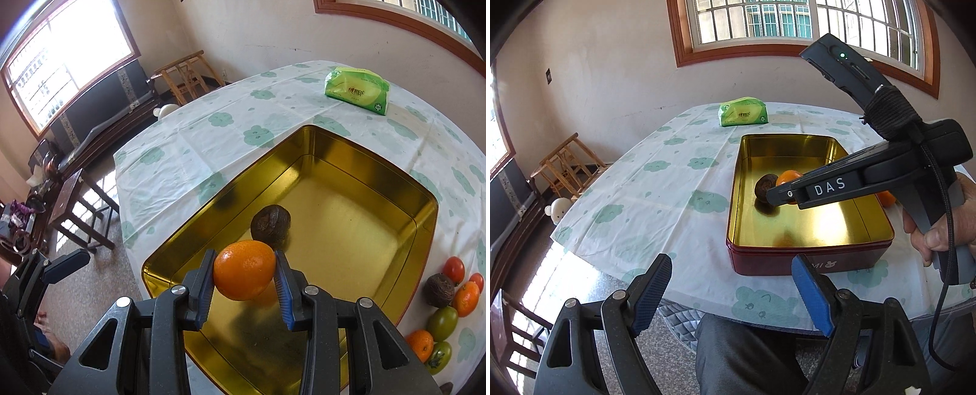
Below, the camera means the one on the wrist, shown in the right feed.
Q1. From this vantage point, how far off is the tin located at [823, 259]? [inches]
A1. 6.0 inches

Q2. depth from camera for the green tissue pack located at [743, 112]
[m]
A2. 0.471 meters

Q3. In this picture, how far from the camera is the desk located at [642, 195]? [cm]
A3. 30.7 centimeters

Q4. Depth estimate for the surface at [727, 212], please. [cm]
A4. 25.5 centimeters

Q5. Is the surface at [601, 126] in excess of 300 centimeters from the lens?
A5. no

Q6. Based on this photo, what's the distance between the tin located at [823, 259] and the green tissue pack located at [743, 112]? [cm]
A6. 44.8 centimeters

